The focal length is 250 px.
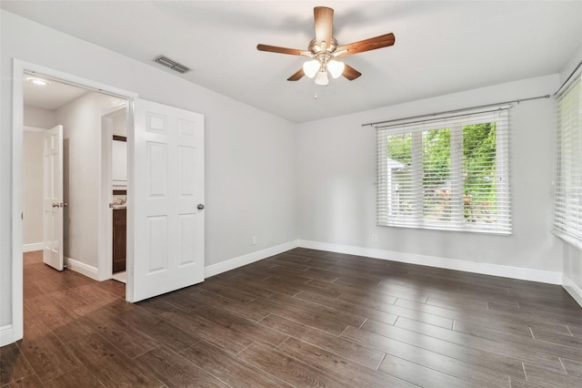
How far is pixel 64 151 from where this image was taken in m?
4.09

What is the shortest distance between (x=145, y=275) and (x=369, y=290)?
257 centimetres

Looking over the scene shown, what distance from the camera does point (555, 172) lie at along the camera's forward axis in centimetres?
314

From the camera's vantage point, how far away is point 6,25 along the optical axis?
200 cm

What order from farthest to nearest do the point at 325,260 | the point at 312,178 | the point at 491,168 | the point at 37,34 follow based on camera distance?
1. the point at 312,178
2. the point at 325,260
3. the point at 491,168
4. the point at 37,34

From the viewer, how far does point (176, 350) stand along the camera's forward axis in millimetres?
1917

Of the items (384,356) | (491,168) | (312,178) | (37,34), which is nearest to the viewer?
(384,356)

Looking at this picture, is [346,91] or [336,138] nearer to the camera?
[346,91]

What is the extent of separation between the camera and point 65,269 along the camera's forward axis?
12.9ft

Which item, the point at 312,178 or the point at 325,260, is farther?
the point at 312,178

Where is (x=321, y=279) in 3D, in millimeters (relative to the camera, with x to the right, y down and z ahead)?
(413, 1152, 3443)

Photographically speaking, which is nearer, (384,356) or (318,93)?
(384,356)

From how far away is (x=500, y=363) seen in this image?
174 centimetres

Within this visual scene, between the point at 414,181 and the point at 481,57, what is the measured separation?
1855mm

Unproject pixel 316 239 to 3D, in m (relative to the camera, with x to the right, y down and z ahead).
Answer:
(0.51, 0.91, 5.14)

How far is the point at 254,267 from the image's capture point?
13.1 feet

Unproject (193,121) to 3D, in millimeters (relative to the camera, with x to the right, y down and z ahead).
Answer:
(-1252, -926, 3256)

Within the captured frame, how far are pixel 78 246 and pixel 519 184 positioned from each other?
20.6ft

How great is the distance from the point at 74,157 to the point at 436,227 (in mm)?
5695

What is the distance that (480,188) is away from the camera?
3562 millimetres

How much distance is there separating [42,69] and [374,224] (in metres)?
4.54

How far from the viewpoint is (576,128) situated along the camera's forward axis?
264 cm

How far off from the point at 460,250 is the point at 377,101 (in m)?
2.57
